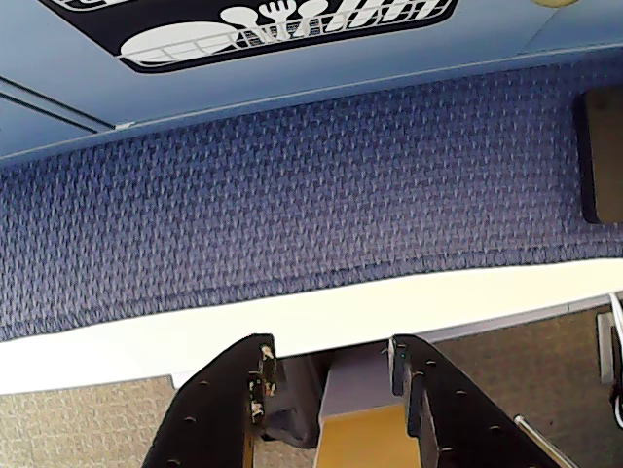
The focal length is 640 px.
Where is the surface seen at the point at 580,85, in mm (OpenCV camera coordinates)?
(124, -73, 313)

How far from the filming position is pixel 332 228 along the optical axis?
325 millimetres

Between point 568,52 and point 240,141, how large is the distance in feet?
0.558

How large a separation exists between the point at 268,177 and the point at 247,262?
4.5cm

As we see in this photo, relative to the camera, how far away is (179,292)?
331 mm

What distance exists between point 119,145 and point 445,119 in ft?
0.546

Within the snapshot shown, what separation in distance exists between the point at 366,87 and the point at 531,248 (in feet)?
0.385

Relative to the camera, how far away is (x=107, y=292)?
1.087ft

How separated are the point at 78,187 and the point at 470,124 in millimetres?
204

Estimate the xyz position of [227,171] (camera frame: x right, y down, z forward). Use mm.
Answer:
(-54, -30, 323)

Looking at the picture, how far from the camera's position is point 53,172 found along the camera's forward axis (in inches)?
12.77

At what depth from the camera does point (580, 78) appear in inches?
12.34

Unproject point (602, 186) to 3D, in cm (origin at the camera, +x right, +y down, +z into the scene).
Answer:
(13.1, -2.2, 30.4)

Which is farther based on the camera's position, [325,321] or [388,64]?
[325,321]

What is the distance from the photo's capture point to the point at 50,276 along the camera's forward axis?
1.087 ft

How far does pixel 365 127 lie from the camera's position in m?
0.320

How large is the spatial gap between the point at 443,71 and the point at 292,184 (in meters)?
0.093

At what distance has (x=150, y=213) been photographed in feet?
1.068

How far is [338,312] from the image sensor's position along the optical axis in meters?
0.358
